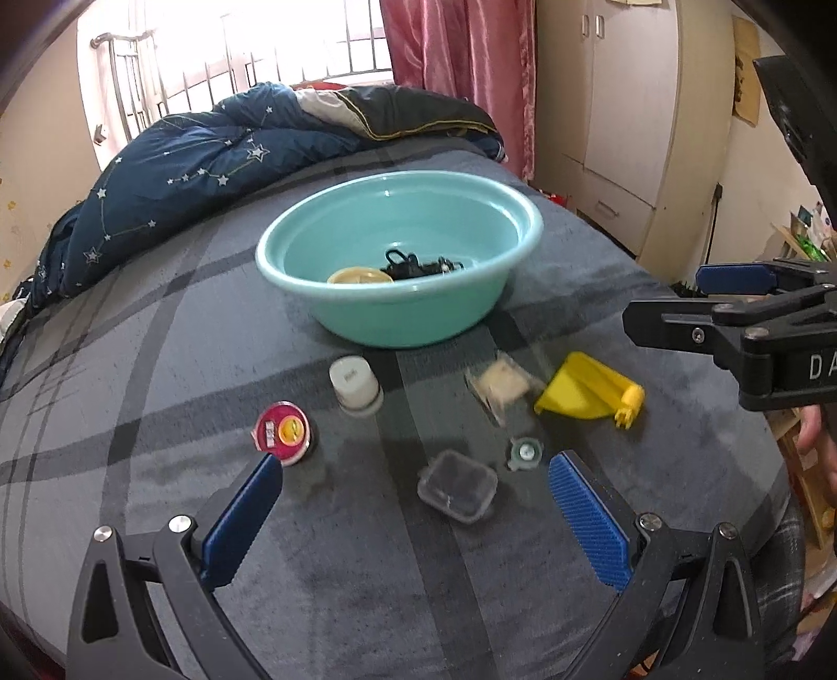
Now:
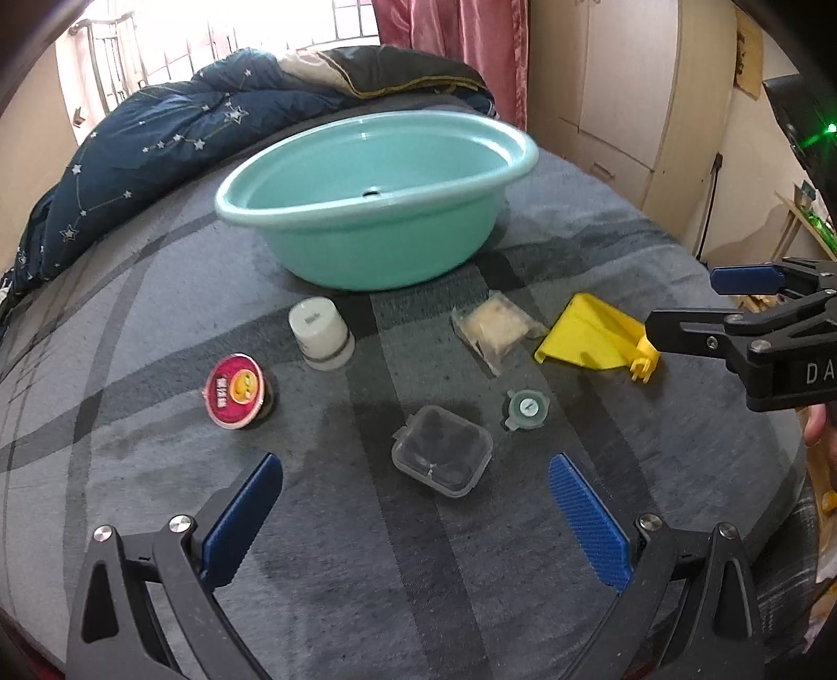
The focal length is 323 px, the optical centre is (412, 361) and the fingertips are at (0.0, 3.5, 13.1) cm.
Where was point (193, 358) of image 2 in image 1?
[235, 399]
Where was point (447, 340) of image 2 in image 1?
[461, 395]
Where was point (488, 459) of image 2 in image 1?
[493, 493]
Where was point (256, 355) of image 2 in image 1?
[297, 402]
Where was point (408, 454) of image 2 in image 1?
[431, 489]
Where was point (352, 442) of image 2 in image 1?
[384, 478]
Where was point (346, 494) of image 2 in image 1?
[379, 520]
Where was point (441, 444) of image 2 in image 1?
[457, 481]
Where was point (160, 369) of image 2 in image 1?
[202, 406]
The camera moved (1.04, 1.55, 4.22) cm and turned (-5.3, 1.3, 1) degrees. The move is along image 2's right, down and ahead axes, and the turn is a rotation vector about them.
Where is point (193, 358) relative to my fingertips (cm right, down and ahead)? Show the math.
Same point in image 1: (235, 399)
Lens distortion: too large to triangulate
Estimated depth ≈ 21.8 cm
Right of the camera ≈ -17.8 cm
Down from the camera ≈ -0.2 cm
Offset = (right, down, depth) - fingertips = (-17.8, -0.2, 21.8) - (0.0, 3.5, 13.1) = (-17.8, -3.7, 8.7) cm
Between the fingers? no
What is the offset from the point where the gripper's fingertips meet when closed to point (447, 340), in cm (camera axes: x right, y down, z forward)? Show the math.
Same point in image 1: (461, 395)
Lens distortion: small
Corrected for the turn = (461, 395) rotated by (5.3, -1.3, -1) degrees = (454, 364)
Disparity in y = 364 - 340 = 24 px
Pixels from centre = 364 - 361 = 3 px
Depth = (focal length · move down - pixels from centre · move ahead) / disparity = (323 · 1.55 - 3 · 4.22) / 24 = (500.65 - 12.66) / 24 = 487.99 / 24 = 20.3 cm
Right of the camera = (x - centre x) · depth / focal length = (447 - 412) · 20.3 / 323 = 2.2 cm
Down from the camera = (y - centre y) · depth / focal length = (340 - 361) · 20.3 / 323 = -1.3 cm
Offset = (right, down, depth) - fingertips = (2.2, -1.3, 20.3) - (0.0, 3.5, 13.1) = (2.2, -4.8, 7.2) cm
Between the fingers? no
